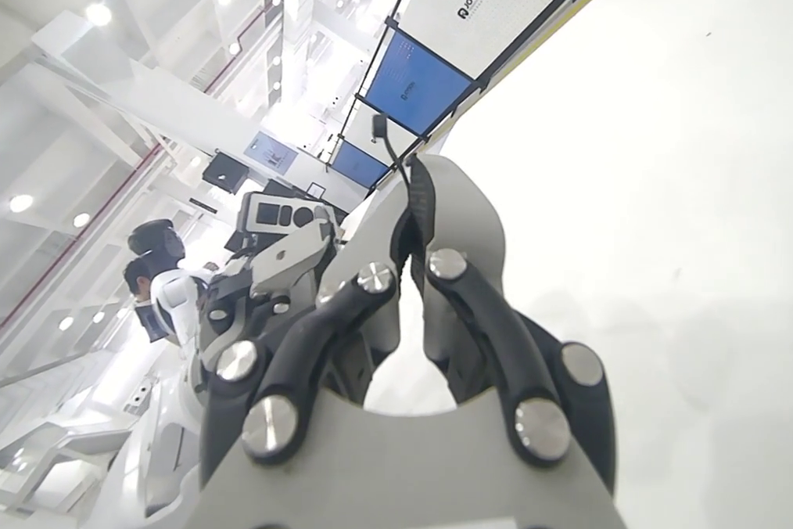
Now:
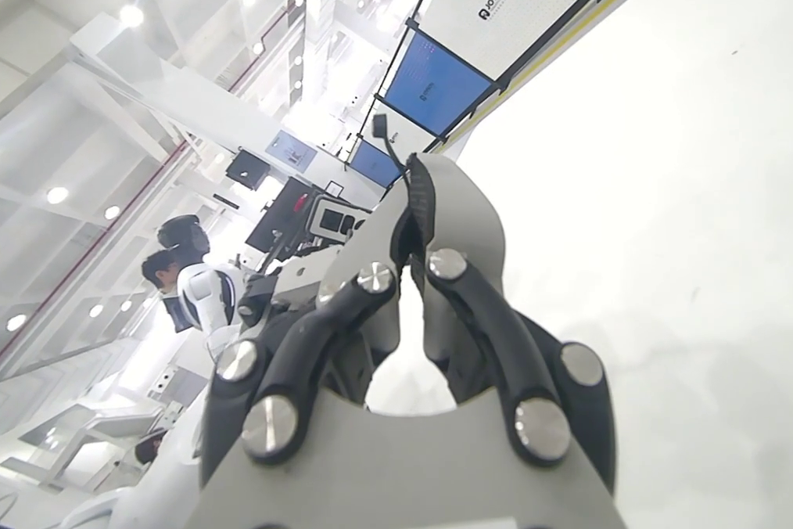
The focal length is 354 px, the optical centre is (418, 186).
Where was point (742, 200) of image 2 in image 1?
[720, 178]
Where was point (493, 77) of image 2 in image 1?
[473, 76]
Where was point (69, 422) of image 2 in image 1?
[38, 442]
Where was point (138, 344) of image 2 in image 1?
[112, 357]
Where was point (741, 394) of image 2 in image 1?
[726, 372]
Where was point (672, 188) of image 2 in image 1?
[651, 171]
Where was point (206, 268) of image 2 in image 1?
[182, 274]
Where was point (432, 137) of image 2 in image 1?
[414, 136]
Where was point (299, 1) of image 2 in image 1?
[277, 0]
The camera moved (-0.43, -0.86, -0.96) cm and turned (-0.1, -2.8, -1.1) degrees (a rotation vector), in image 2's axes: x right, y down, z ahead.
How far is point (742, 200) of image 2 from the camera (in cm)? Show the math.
Match in image 1: (720, 178)
Lens distortion: small
Without the rotation = (720, 178) rotated by (0.1, 2.8, 1.1) degrees = (751, 183)
Disparity in y = 183 - 200 = -17 px
Pixels from centre = 183 - 186 = -3 px
Depth = (focal length × move down - pixels from centre × move ahead) / disparity = (354 × (-0.86) - (-3) × (-0.96)) / (-17) = (-304.44 - 2.88) / (-17) = -307.32 / (-17) = 18.1 cm
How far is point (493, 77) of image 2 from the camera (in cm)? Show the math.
Match in image 1: (473, 76)
Lens distortion: small
Without the rotation = (473, 76) rotated by (0.1, 2.8, 1.1) degrees = (493, 76)
Disparity in y = 76 - 77 = -1 px, too small to triangulate
Estimated depth ≈ 326.4 cm
